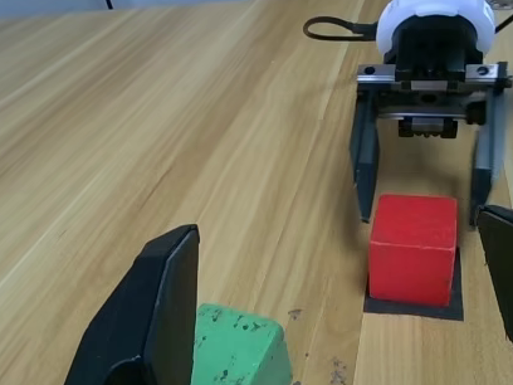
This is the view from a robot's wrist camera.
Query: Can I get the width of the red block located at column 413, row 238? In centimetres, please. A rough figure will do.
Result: Approximately 4 cm
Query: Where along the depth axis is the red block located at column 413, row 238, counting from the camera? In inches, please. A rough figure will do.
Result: Approximately 10 in
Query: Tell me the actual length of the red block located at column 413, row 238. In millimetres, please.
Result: Approximately 55 mm
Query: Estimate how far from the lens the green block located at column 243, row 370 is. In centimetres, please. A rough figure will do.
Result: Approximately 19 cm
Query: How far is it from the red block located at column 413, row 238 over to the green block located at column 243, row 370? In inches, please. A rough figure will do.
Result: Approximately 4 in
